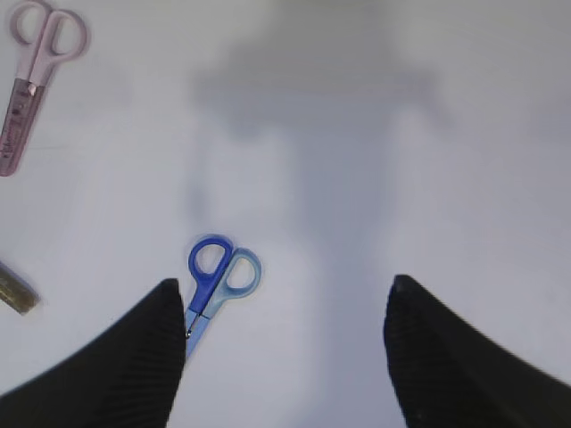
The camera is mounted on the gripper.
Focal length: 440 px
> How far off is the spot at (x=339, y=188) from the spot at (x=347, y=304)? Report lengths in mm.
85 millimetres
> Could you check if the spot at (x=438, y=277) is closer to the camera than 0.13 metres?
nope
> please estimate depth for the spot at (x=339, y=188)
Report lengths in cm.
31.4 centimetres
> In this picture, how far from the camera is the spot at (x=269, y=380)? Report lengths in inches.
12.8 inches
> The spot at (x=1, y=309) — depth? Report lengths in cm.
32.2 centimetres
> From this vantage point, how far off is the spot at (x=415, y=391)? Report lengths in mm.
98 millimetres
